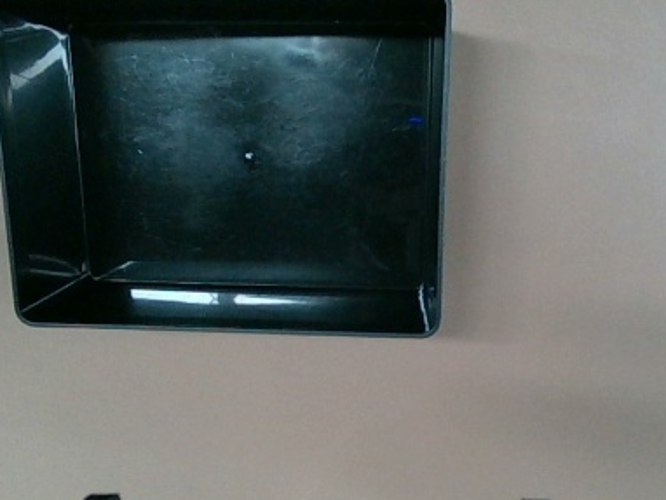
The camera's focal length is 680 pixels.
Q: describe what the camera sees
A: A glossy black rectangular plastic bin, apparently empty apart from small marks or specks, sits on a plain beige-pink surface, with dark tips just visible at the bottom edge.
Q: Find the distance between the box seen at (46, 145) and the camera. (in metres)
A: 0.562m
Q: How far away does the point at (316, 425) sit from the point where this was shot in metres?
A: 0.623m
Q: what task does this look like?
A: I can't tell for sure from one frame, but it may be a pick or place job involving the black bin.
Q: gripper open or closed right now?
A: It looks open, with just two dark tips showing far apart at the bottom edge.
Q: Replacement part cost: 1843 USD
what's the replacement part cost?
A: The replacement part costs 1843 USD.
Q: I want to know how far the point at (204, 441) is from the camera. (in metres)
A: 0.639m
